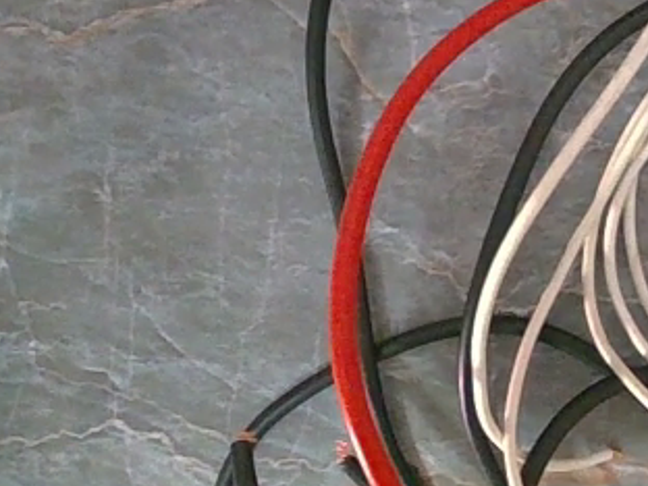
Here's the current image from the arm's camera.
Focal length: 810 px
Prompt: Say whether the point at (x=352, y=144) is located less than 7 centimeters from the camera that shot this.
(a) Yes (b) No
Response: b

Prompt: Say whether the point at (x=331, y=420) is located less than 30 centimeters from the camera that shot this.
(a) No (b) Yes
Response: b

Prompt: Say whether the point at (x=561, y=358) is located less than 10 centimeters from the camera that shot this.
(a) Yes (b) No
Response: b

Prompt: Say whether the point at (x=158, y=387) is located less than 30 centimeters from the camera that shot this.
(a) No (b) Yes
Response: b

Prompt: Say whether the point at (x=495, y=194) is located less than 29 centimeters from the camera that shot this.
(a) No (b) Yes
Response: b

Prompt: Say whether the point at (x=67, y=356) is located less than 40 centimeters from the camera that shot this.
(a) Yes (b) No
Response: a

